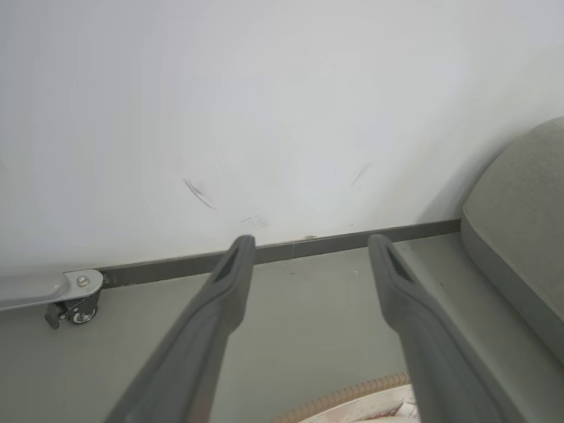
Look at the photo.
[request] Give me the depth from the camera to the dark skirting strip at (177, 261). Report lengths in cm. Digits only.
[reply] 51.1
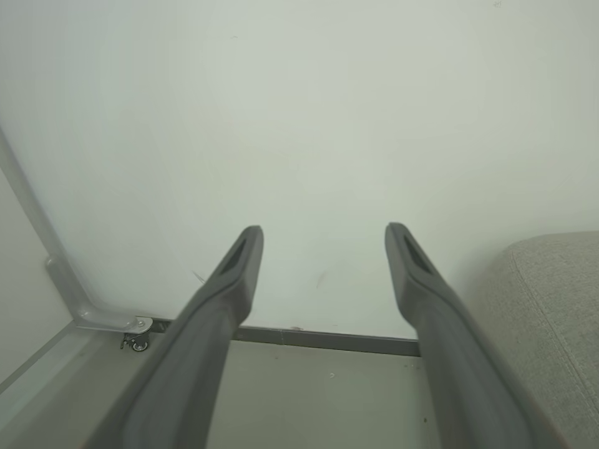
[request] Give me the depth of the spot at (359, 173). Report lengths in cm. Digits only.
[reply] 46.0
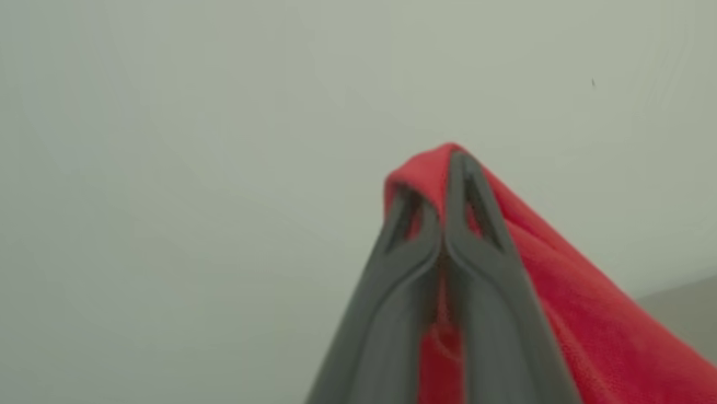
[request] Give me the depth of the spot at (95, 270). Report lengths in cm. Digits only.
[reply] 55.9
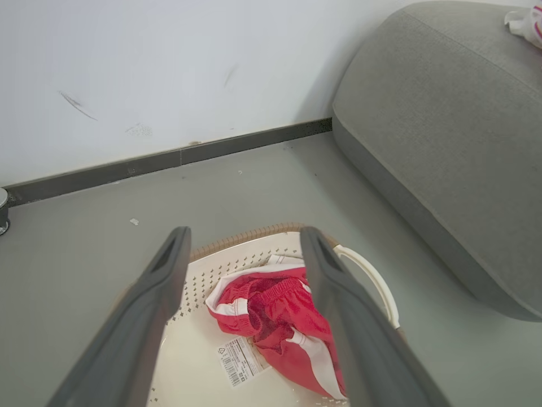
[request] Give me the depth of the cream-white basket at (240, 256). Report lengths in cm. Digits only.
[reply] 37.3
